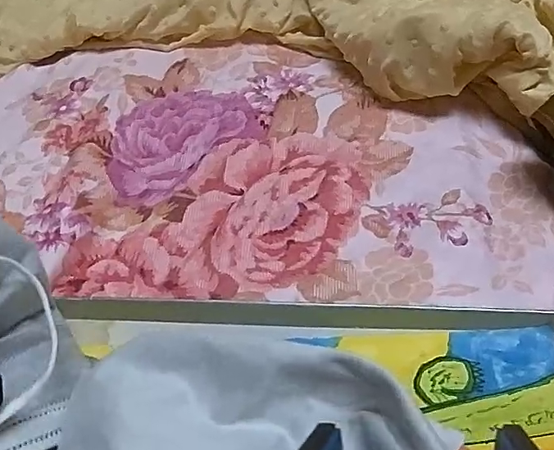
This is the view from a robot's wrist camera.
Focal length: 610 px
depth of point (286, 154)

509mm

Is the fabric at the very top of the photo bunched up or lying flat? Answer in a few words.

It is bunched up

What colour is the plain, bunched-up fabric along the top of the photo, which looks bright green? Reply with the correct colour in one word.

Yellow

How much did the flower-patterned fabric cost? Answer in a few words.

Can't tell from the photo

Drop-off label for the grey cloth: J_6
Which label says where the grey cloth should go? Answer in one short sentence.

The grey cloth should go to J_6.

